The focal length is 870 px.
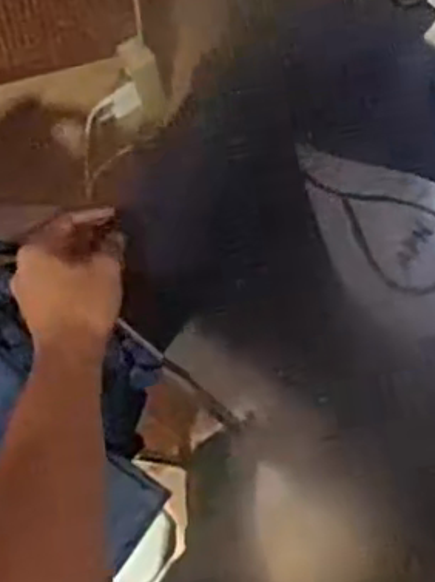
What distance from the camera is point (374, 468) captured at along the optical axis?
0.70 m

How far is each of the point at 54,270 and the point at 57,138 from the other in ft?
3.19

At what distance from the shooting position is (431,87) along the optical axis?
73.2 cm

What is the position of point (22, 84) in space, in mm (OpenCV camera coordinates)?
(-332, -355, 1498)

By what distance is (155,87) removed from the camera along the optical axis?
1485 millimetres

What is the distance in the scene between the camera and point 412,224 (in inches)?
27.58

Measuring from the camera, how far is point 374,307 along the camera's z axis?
699 mm

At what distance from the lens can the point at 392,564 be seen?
68.3 cm

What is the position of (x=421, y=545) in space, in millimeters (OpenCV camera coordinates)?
(155, 191, 670)

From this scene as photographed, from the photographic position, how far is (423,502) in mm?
674

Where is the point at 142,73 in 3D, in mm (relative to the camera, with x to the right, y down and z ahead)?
(-127, -371, 1476)

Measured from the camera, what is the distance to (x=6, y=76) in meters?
1.48

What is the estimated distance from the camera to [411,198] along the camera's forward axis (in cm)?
70.7
